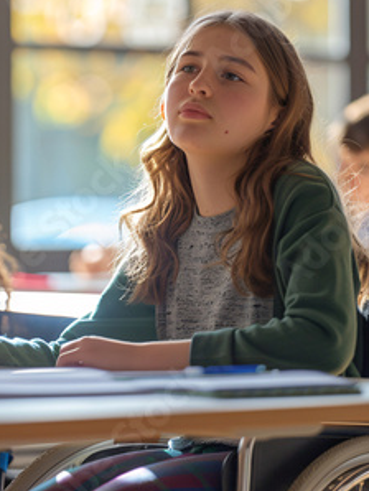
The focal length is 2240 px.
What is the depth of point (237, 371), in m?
2.614
